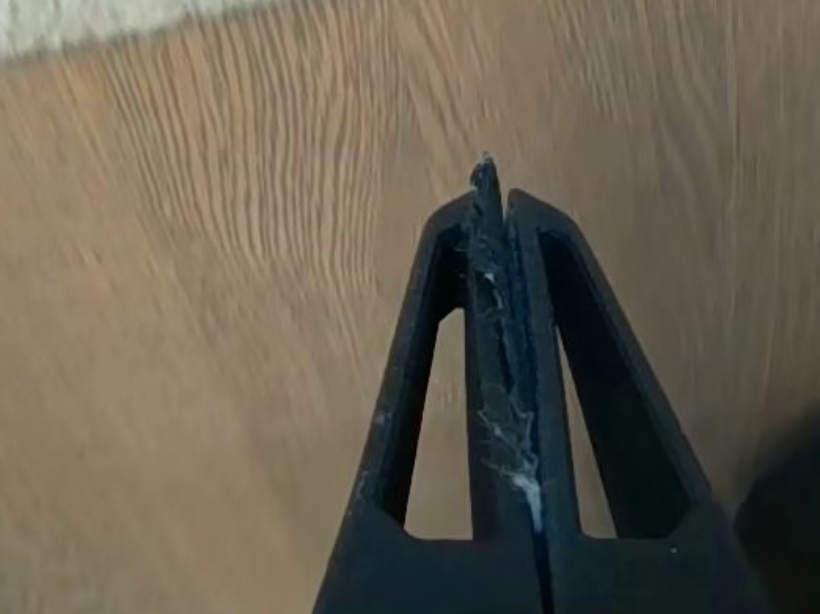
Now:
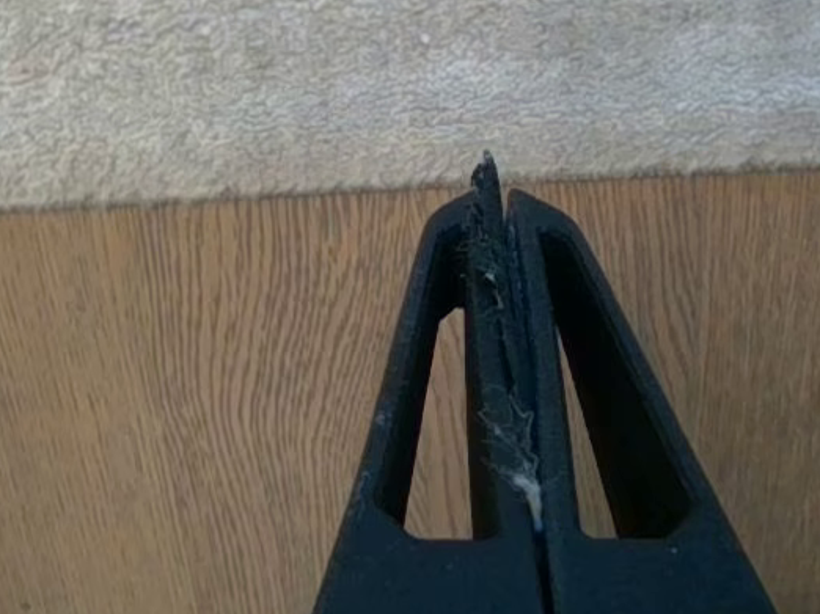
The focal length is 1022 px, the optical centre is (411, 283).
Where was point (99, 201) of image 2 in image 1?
[53, 47]
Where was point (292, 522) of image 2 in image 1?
[325, 341]
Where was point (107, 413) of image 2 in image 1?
[115, 263]
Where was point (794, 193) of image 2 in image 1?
out of view
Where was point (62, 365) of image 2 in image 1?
[57, 222]
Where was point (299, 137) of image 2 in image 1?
out of view
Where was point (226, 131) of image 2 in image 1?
out of view
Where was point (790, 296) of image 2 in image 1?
out of view
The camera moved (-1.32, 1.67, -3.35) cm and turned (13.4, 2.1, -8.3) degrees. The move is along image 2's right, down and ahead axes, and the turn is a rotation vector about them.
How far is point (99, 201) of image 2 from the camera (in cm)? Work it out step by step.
In image 1: (53, 47)
Lens distortion: small
Corrected for the turn = (53, 47) rotated by (-13.4, -2.1, 8.3) degrees = (43, 237)
Disparity in x = 43 − 99 = -56 px
Pixels from centre = 43 − 411 = -368 px
Depth = (focal length × move right − pixels from centre × move ahead) ÷ disparity = (1022 × (-1.32) − (-368) × (-3.35)) ÷ (-56) = (-1349.04 − 1232.8) ÷ (-56) = -2581.84 ÷ (-56) = 46.1 cm
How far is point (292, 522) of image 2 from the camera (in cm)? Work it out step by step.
In image 1: (325, 341)
Lens distortion: small
Corrected for the turn = (325, 341) rotated by (-13.4, -2.1, 8.3) degrees = (257, 572)
Disparity in y = 572 − 522 = 50 px
Pixels from centre = 572 − 283 = 289 px
Depth = (focal length × move down − pixels from centre × move ahead) ÷ disparity = (1022 × 1.67 − 289 × (-3.35)) ÷ 50 = (1706.74 − (-968.15)) ÷ 50 = 2674.89 ÷ 50 = 53.5 cm
